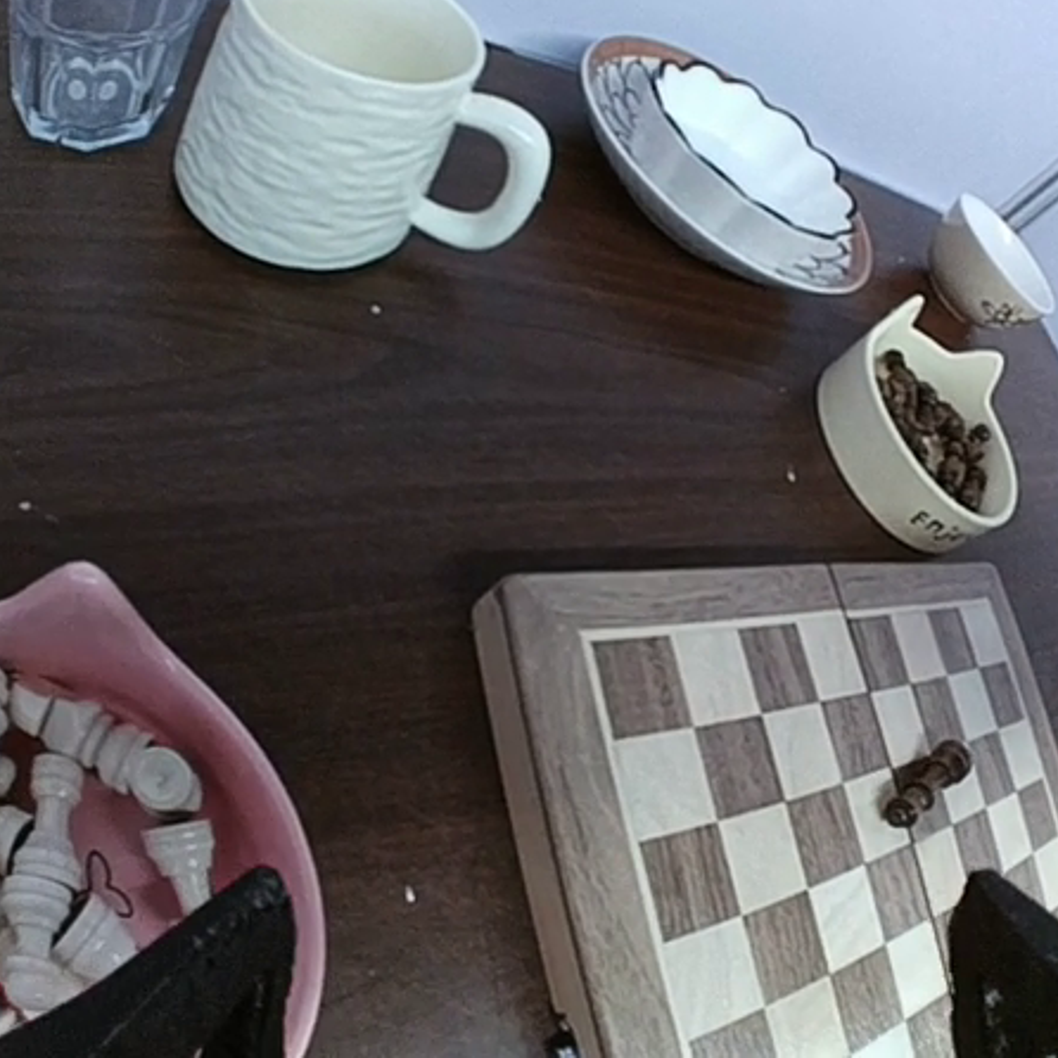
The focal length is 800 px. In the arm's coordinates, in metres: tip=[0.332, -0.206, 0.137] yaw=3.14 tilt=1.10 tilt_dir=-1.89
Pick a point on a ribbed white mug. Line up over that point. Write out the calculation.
Ribbed white mug: at (335, 96)
Where the gripper would land: (372, 942)
Gap right in the image ≈ -0.077 m
Gap up in the image ≈ 0.211 m
Image right, in the arm's axes = (cos(yaw), sin(yaw)) = (cos(3.14), sin(3.14)) = (-1.000, 0.002)
Image up, in the arm's axes = (-sin(yaw), cos(yaw)) = (-0.002, -1.000)
Move = gap right * image right + gap up * image up = -0.077 * (-1.000, 0.002) + 0.211 * (-0.002, -1.000) = (0.077, -0.211) m
New position = tip + move = (0.332, -0.206) + (0.077, -0.211) = (0.409, -0.417) m
Length of the move = sqrt(0.077^2 + (-0.211)^2) = 0.225 m
Lined up before the move (within 0.02 m)? 0.225 >= 0.02, so no
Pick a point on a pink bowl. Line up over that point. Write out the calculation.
Pink bowl: at (69, 632)
Where the gripper would land: (372, 942)
Gap right in the image ≈ -0.088 m
Gap up in the image ≈ 0.048 m
Image right, in the arm's axes = (cos(yaw), sin(yaw)) = (cos(3.14), sin(3.14)) = (-1.000, 0.002)
Image up, in the arm's axes = (-sin(yaw), cos(yaw)) = (-0.002, -1.000)
Move = gap right * image right + gap up * image up = -0.088 * (-1.000, 0.002) + 0.048 * (-0.002, -1.000) = (0.088, -0.048) m
New position = tip + move = (0.332, -0.206) + (0.088, -0.048) = (0.420, -0.254) m
Length of the move = sqrt(0.088^2 + (-0.048)^2) = 0.100 m
Lined up before the move (within 0.02 m)? 0.100 >= 0.02, so no
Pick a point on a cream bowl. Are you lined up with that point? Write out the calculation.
Cream bowl: at (888, 477)
Where the gripper would land: (372, 942)
Gap right in the image ≈ 0.211 m
Gap up in the image ≈ 0.216 m
Image right, in the arm's axes = (cos(yaw), sin(yaw)) = (cos(3.14), sin(3.14)) = (-1.000, 0.002)
Image up, in the arm's axes = (-sin(yaw), cos(yaw)) = (-0.002, -1.000)
Move = gap right * image right + gap up * image up = 0.211 * (-1.000, 0.002) + 0.216 * (-0.002, -1.000) = (-0.211, -0.216) m
New position = tip + move = (0.332, -0.206) + (-0.211, -0.216) = (0.121, -0.422) m
Length of the move = sqrt((-0.211)^2 + (-0.216)^2) = 0.302 m
Lined up (within 0.02 m)? 0.302 >= 0.02, so no
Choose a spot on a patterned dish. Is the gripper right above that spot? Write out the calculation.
Patterned dish: at (686, 190)
Where the gripper would land: (372, 942)
Gap right in the image ≈ 0.081 m
Gap up in the image ≈ 0.325 m
Image right, in the arm's axes = (cos(yaw), sin(yaw)) = (cos(3.14), sin(3.14)) = (-1.000, 0.002)
Image up, in the arm's axes = (-sin(yaw), cos(yaw)) = (-0.002, -1.000)
Move = gap right * image right + gap up * image up = 0.081 * (-1.000, 0.002) + 0.325 * (-0.002, -1.000) = (-0.082, -0.325) m
New position = tip + move = (0.332, -0.206) + (-0.082, -0.325) = (0.250, -0.531) m
Length of the move = sqrt((-0.082)^2 + (-0.325)^2) = 0.335 m
Lined up (within 0.02 m)? 0.335 >= 0.02, so no
